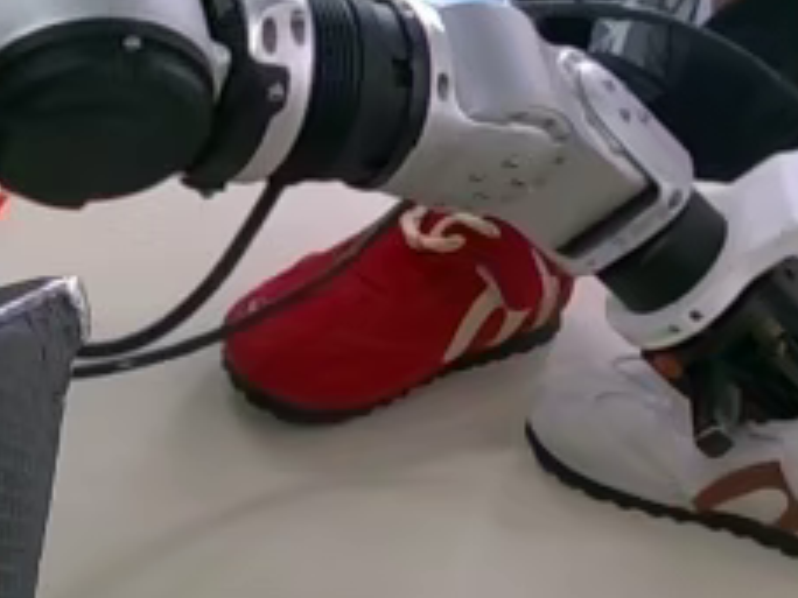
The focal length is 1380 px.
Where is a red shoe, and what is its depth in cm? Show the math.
Position in the image: (449, 292)
Endpoints: (367, 245), (421, 382)
Apparent size = √((421 − 367)² + (382 − 245)²) = 147 px
Real size ≈ 5.9 cm
Distance from the camera = focal length × real size / apparent size = 1380 × 5.9 / 147 = 55.4 cm
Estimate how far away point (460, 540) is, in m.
0.490
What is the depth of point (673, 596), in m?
0.483
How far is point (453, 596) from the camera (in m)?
0.468
